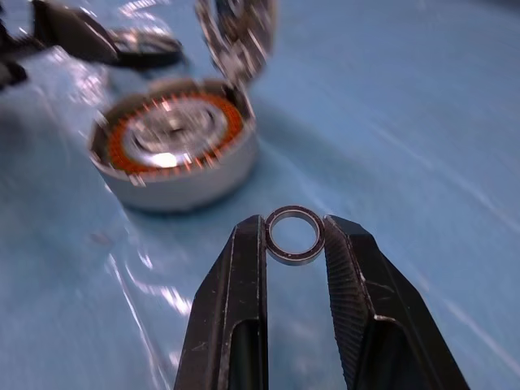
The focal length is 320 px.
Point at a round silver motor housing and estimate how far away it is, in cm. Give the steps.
Position in the image: (145, 191)
Edges: (103, 178), (252, 112)
Span in pixels = sqrt((252 - 103)^2 + (178 - 112)^2) = 163 px
Physical span ≈ 8.6 cm
Distance from the camera = focal length * physical span / span in pixels = 320 * 8.6 / 163 = 16.9 cm
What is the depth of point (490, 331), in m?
0.124
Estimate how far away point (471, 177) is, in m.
0.185
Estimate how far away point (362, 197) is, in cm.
17.7
